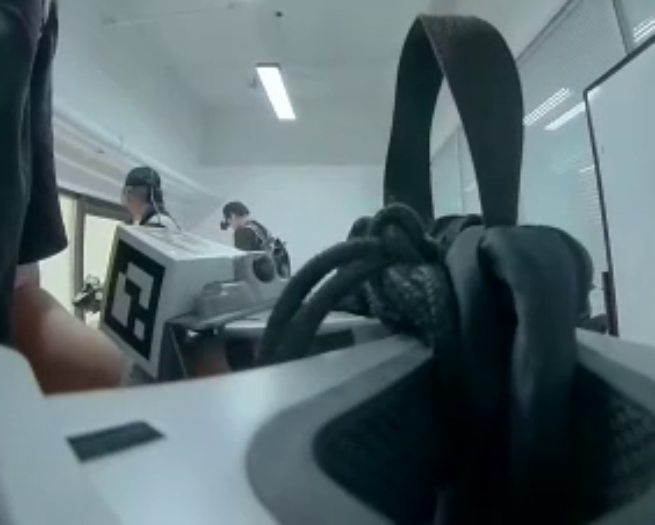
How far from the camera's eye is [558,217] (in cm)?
154.1

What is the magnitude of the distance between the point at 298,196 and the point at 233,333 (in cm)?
475.4

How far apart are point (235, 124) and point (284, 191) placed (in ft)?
3.819

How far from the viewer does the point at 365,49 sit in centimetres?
346.1

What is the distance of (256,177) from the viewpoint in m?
4.900

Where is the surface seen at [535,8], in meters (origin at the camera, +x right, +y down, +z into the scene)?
(1.066, -1.433, 1.388)

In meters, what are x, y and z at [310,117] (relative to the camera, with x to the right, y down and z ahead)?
(-0.332, -1.932, 4.778)

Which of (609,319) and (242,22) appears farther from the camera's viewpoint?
(242,22)

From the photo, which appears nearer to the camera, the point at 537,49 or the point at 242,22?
the point at 537,49

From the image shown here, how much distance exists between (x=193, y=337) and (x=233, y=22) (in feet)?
12.465

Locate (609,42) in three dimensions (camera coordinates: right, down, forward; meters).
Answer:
(1.108, -0.892, 0.925)

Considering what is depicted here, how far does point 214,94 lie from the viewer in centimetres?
452.9

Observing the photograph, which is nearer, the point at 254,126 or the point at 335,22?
the point at 335,22

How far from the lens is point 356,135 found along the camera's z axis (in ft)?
15.556

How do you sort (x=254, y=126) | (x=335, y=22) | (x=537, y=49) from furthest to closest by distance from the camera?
(x=254, y=126)
(x=335, y=22)
(x=537, y=49)

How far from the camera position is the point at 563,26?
47.57 inches

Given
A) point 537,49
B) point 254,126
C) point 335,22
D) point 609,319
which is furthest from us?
point 254,126

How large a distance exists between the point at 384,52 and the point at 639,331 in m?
3.736

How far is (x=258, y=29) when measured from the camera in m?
3.213

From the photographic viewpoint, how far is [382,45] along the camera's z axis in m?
3.338

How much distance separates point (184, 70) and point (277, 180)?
1.757 meters

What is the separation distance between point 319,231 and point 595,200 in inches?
150.84

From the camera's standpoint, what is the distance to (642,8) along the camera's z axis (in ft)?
2.314
